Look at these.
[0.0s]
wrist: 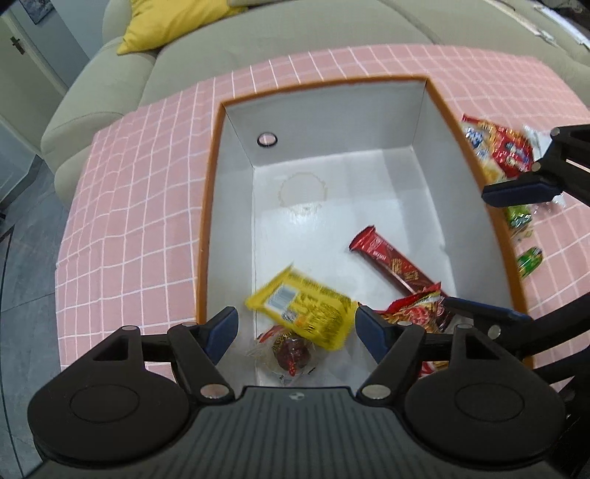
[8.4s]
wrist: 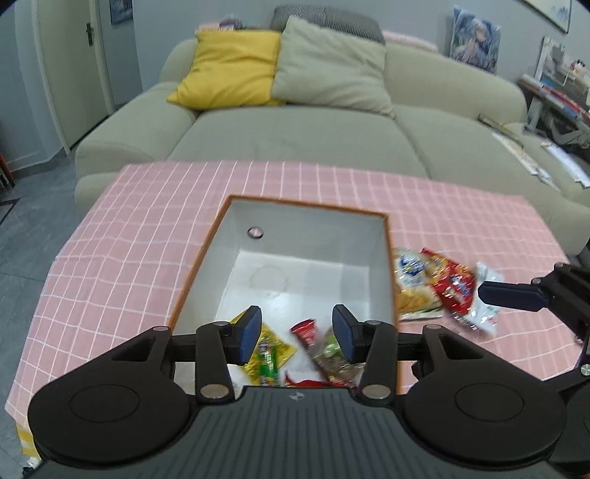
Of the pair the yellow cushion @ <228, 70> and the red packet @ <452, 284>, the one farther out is the yellow cushion.
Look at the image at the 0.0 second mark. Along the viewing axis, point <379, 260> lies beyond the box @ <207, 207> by 0.060 m.
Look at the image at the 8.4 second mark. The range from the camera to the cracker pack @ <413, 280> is 0.347 m.
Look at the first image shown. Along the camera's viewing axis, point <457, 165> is 0.201 m out.
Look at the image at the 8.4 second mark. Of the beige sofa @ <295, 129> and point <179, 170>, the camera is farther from the beige sofa @ <295, 129>.
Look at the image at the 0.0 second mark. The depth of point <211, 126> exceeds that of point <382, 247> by 0.129 m.
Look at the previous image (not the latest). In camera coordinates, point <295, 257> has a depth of 0.283 m.
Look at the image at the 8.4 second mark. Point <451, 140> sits 0.778 m from the camera.
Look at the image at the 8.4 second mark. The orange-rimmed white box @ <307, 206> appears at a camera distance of 0.345 m.
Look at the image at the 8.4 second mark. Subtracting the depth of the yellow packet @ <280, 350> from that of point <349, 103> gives 0.517 m.
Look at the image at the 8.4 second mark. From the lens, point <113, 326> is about 0.321 m away.
